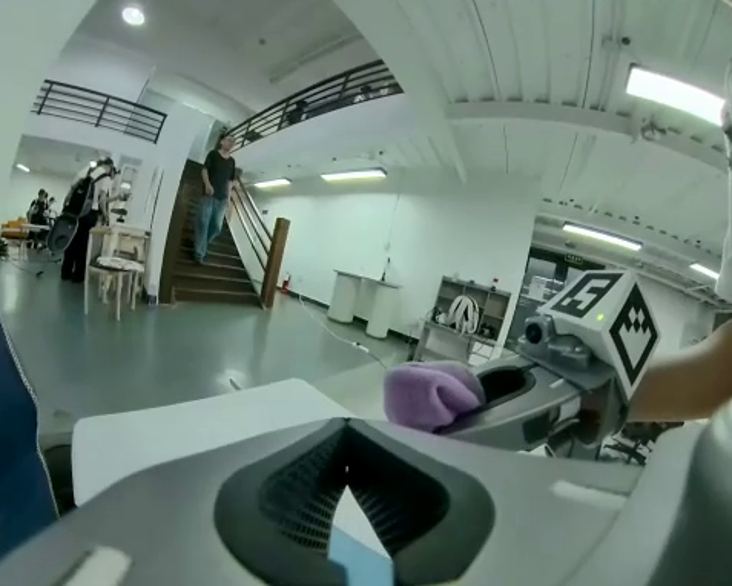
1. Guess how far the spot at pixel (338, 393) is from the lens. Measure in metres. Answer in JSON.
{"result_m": 1.708}
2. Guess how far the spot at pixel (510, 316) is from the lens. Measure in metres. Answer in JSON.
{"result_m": 2.565}
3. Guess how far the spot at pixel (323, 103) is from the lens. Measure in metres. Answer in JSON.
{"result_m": 3.100}
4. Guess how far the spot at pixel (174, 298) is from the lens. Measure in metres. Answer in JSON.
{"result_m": 2.028}
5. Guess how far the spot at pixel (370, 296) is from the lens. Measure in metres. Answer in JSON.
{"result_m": 3.473}
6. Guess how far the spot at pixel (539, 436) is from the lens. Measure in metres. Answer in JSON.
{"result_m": 0.117}
